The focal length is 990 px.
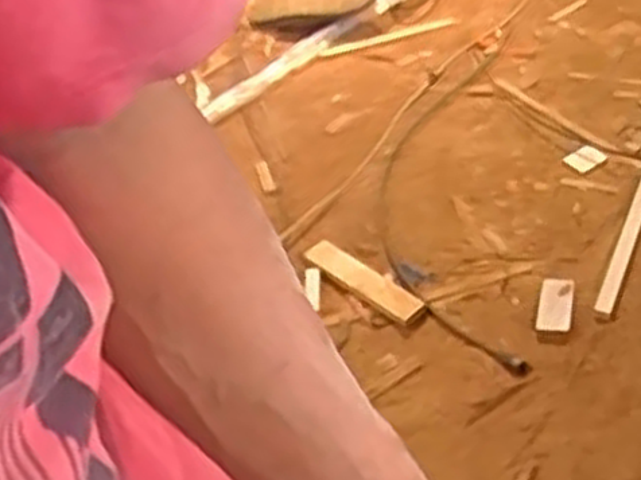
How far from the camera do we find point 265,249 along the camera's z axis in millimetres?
387

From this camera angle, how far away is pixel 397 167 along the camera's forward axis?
1.747 metres

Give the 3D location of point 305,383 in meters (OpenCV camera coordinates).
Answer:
(-0.004, 0.053, 0.371)

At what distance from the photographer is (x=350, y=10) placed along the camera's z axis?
2.058m

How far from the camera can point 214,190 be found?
1.251 feet

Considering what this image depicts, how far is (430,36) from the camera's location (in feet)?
6.483

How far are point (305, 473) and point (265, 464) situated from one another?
0.049 feet

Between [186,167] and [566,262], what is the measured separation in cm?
125.1

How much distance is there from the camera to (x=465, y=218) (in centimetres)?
164.3

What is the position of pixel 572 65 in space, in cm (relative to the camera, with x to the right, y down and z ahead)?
(49.3, -34.8, 190.6)

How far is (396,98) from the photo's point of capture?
1.899 m

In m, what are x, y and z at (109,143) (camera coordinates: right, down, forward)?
(-0.067, -0.032, 0.369)

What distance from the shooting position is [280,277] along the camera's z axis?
0.384m

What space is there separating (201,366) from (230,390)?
0.013 meters

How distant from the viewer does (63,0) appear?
1.022ft
